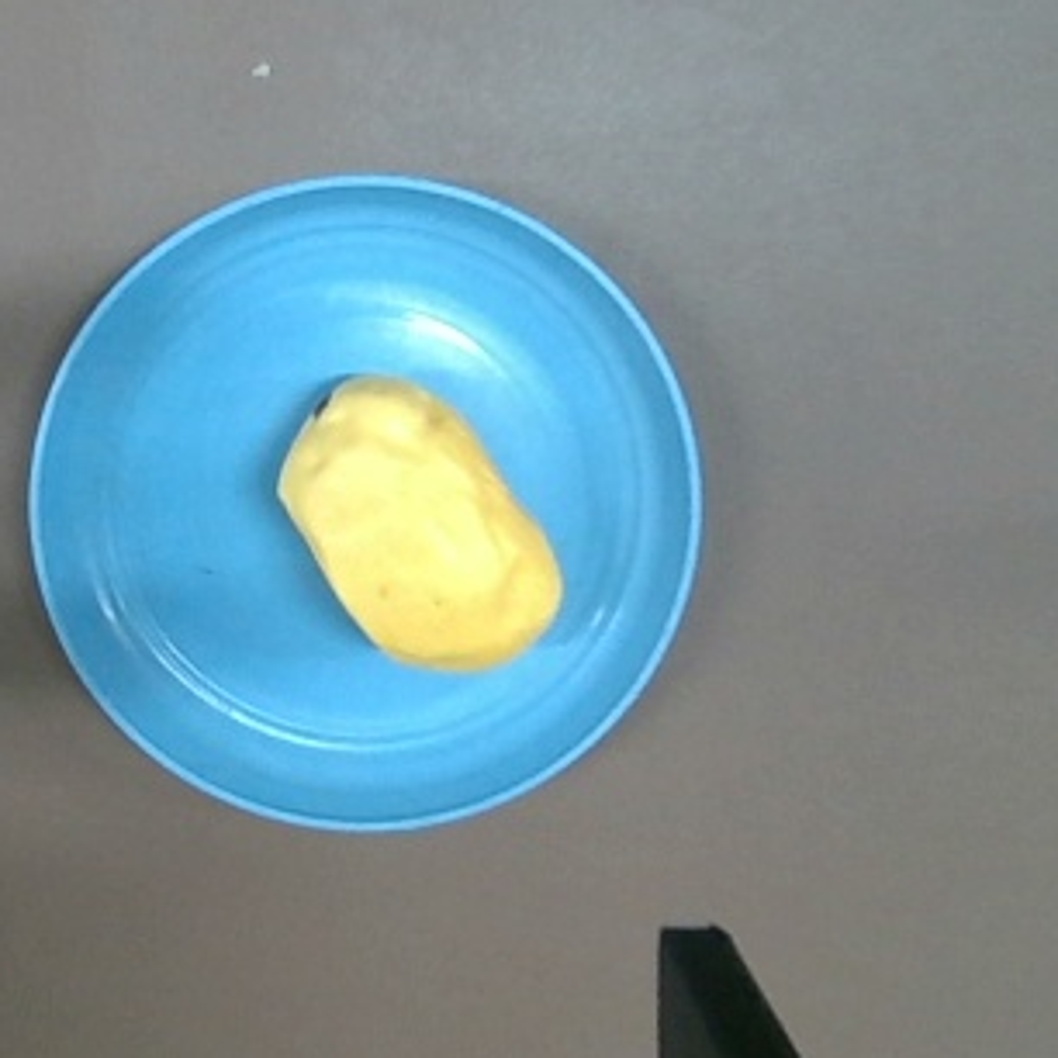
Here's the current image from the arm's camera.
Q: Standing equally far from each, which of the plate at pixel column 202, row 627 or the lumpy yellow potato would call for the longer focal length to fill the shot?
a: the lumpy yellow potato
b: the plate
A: a: the lumpy yellow potato
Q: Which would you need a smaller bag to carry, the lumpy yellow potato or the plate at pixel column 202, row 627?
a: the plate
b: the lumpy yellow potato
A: b: the lumpy yellow potato
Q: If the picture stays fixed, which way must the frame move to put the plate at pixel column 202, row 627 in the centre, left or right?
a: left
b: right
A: a: left
